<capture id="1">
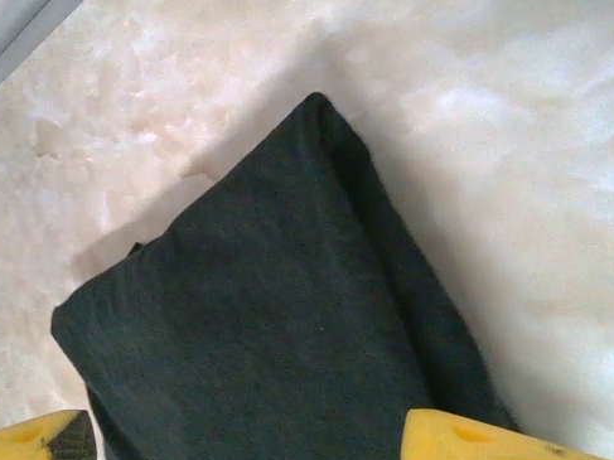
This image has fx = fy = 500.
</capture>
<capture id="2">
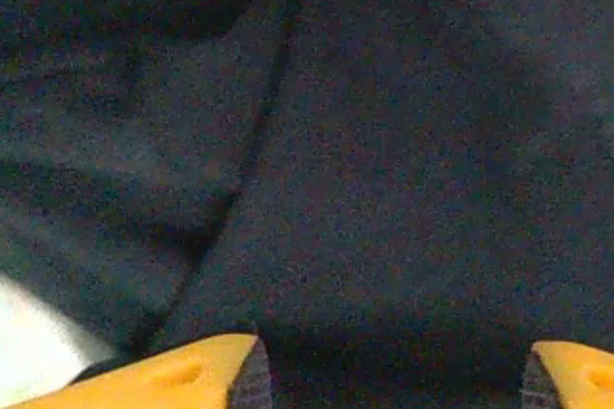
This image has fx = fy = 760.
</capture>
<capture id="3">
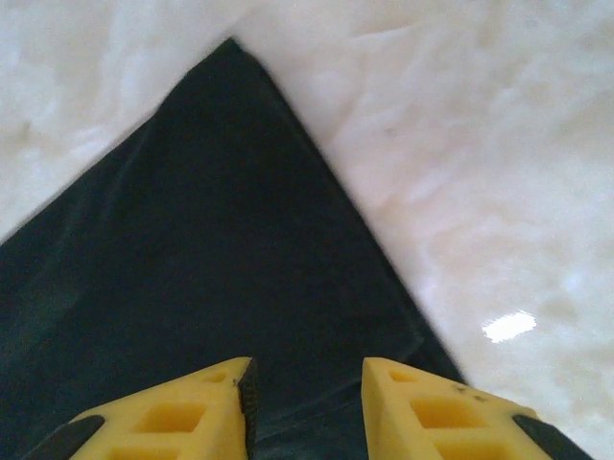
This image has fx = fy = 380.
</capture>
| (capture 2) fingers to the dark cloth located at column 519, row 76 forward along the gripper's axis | 10.5 cm |
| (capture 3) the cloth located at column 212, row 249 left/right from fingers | Left by 4.2 cm |
